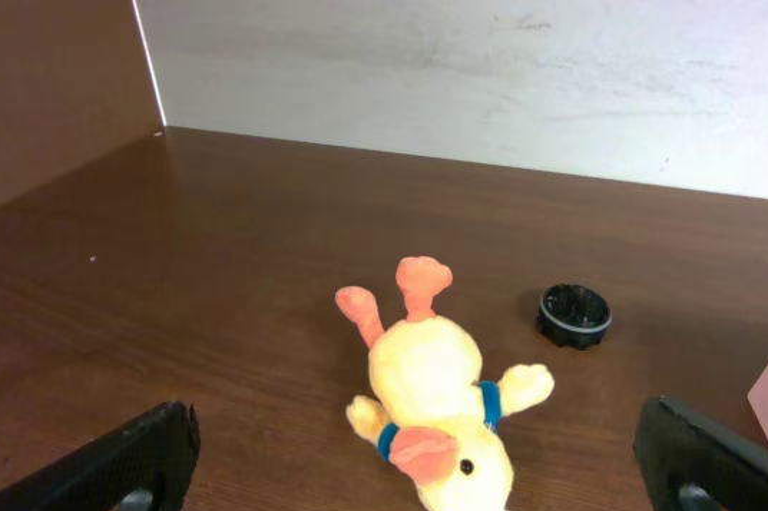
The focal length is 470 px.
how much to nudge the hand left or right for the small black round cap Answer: For the fingers to line up with the small black round cap, the hand should shift 5 inches to the right.
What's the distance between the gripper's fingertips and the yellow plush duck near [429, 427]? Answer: Distance from the fingertips to the yellow plush duck: 6 inches.
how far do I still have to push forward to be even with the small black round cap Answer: Along the gripper's pointing direction, the small black round cap lies ahead of the fingertips by 9 inches.
